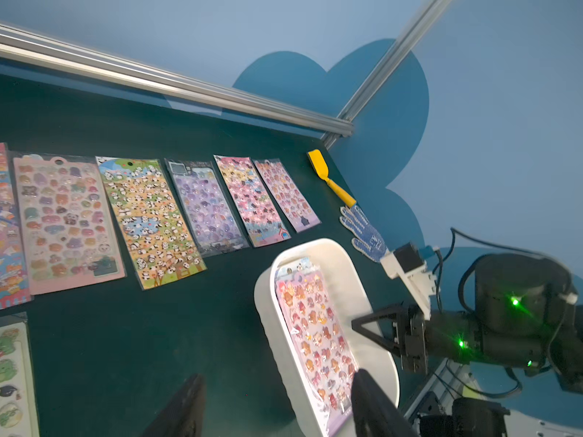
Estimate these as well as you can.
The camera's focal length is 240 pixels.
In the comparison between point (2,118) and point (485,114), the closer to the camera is point (2,118).
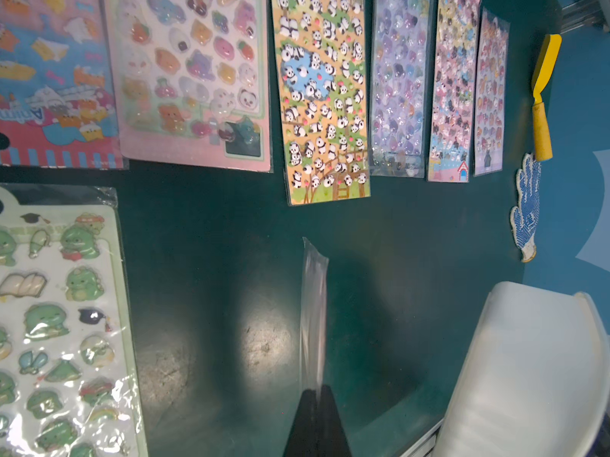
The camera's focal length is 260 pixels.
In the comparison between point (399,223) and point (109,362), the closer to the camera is point (109,362).
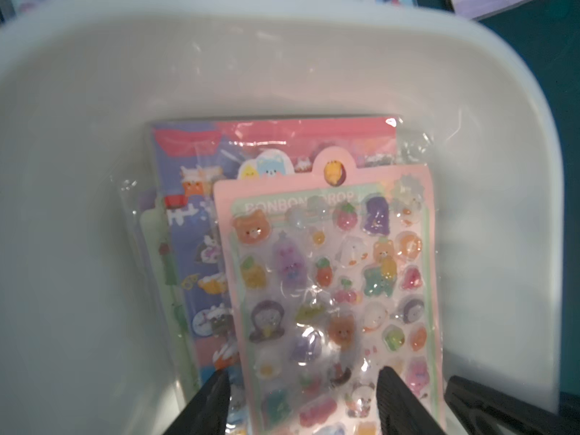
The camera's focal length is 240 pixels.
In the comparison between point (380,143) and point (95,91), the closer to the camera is point (95,91).
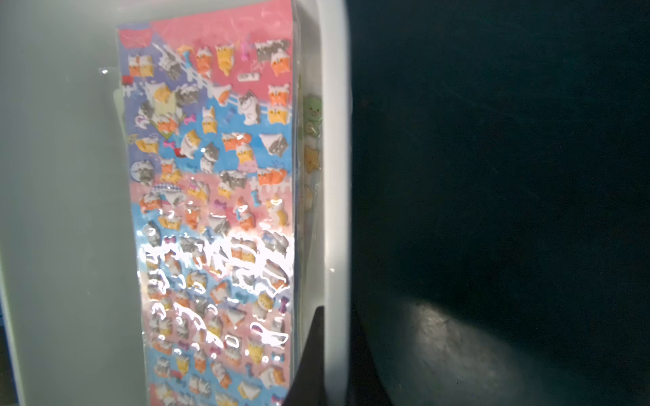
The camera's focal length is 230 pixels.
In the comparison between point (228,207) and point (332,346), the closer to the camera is point (332,346).
